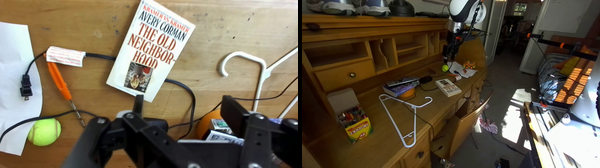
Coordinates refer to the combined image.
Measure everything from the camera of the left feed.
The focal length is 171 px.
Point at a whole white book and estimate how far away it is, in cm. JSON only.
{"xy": [152, 50], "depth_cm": 32.8}
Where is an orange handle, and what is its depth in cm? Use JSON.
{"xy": [59, 80], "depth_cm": 33.0}
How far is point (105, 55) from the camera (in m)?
0.35
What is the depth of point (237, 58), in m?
0.37
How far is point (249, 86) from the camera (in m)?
0.41
